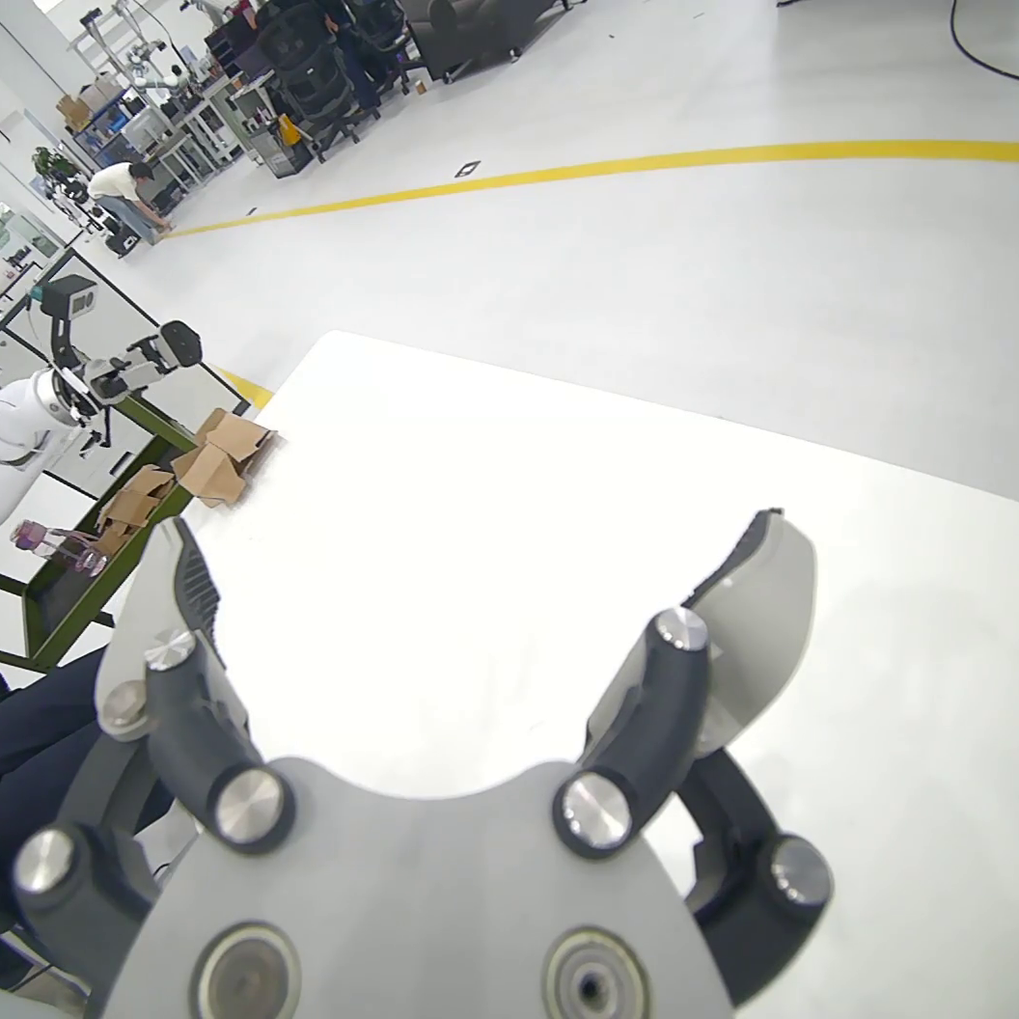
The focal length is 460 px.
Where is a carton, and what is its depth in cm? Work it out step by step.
Pixel: (210, 472)
Edge pixels: (194, 495), (248, 420)
Size in the image = sqrt((248 - 194)^2 + (495 - 420)^2) = 92 px
Physical size ≈ 13.7 cm
Depth = focal length * physical size / size in the image = 460 * 13.7 / 92 = 68.5 cm
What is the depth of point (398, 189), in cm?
247.9
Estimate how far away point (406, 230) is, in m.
2.19
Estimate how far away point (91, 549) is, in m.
0.98
